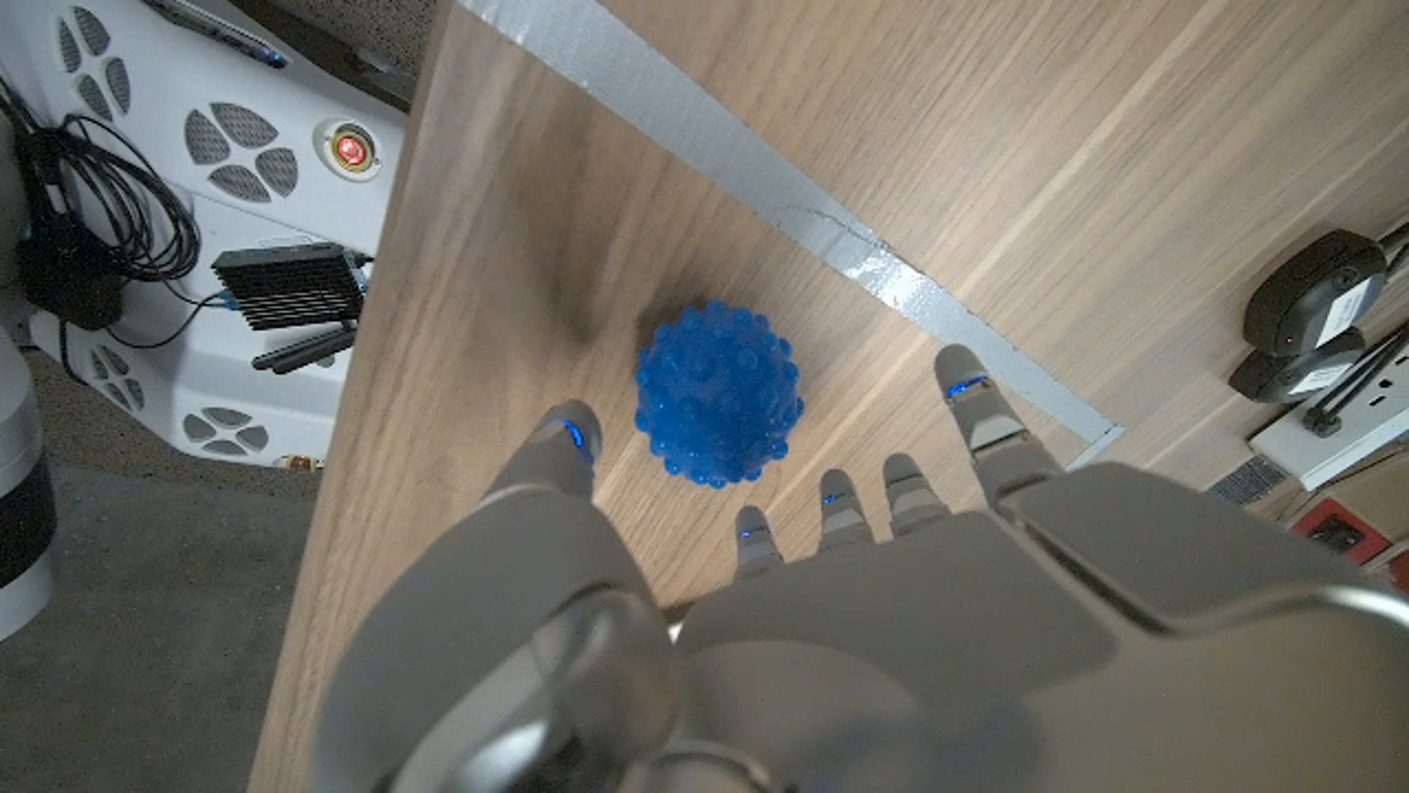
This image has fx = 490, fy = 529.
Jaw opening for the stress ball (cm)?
5.6
